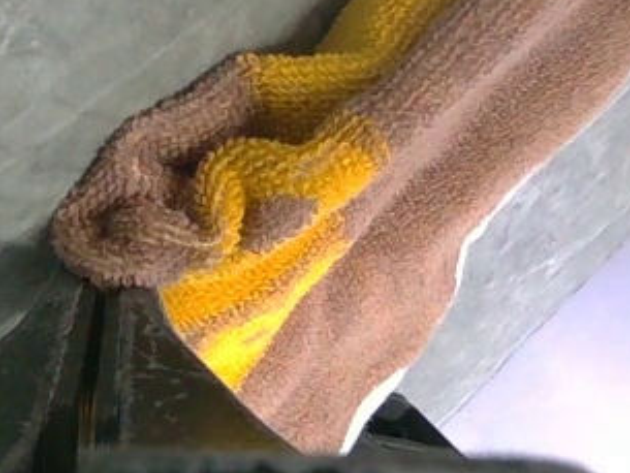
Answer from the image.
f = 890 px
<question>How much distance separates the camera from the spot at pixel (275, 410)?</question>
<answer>Approx. 7.7 inches</answer>
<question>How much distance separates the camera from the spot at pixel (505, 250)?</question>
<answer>Approx. 16.3 inches</answer>
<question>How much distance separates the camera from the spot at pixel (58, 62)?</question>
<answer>Approx. 4.2 inches</answer>
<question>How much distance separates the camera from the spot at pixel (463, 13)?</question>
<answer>Approx. 5.5 inches</answer>
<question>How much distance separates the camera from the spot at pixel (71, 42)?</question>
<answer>Approx. 4.2 inches</answer>
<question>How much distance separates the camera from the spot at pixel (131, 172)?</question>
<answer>Approx. 5.1 inches</answer>
